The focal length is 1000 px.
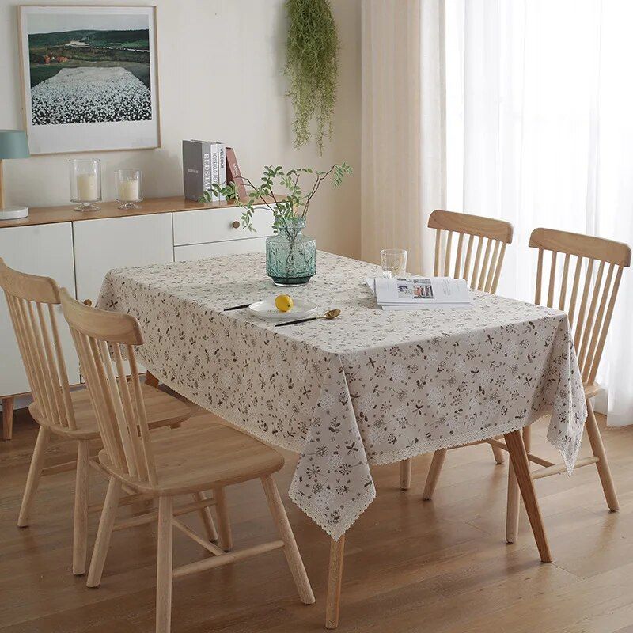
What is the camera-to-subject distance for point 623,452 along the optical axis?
3.74 meters

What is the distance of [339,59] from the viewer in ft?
16.6

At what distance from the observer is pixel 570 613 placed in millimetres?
2600

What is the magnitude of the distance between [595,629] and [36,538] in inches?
65.7

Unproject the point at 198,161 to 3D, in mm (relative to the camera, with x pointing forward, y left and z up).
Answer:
(4453, 529, 696)

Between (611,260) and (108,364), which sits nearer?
(108,364)

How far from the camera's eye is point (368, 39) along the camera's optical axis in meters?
4.98

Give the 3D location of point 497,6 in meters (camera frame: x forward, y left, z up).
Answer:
(4.21, -0.77, 1.31)

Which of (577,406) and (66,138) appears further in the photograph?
(66,138)

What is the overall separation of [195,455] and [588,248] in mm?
1438

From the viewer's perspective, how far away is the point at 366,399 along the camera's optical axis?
2.41 metres

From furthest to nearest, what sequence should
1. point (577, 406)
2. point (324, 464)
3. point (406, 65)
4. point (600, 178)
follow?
1. point (406, 65)
2. point (600, 178)
3. point (577, 406)
4. point (324, 464)

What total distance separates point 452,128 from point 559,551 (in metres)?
2.34

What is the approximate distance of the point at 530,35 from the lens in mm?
4117

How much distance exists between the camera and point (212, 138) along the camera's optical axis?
477cm

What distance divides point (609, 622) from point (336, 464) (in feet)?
2.80

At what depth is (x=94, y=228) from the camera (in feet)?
13.4

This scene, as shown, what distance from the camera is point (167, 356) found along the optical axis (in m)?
3.04

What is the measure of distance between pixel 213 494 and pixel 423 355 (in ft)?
3.13

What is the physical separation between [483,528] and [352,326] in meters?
0.90

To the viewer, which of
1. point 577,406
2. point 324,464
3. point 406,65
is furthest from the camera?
point 406,65

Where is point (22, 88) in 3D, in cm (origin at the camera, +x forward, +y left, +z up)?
(424, 125, 97)

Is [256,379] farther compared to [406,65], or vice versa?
[406,65]
